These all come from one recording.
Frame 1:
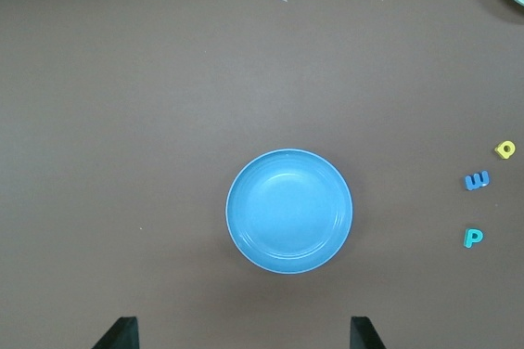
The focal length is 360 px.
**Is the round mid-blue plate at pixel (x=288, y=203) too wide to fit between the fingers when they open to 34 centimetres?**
Nope

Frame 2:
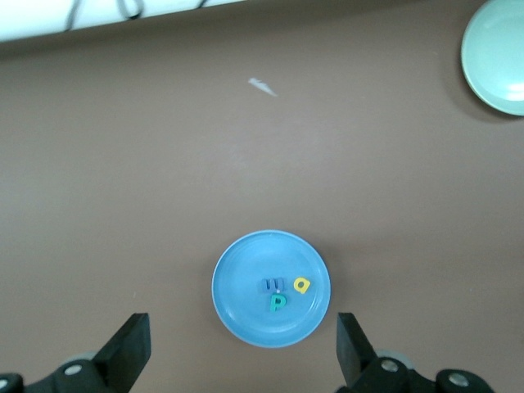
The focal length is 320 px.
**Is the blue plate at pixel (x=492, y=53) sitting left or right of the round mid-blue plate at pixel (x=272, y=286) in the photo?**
Right

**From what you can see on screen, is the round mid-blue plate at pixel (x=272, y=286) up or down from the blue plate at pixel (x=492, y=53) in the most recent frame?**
Down

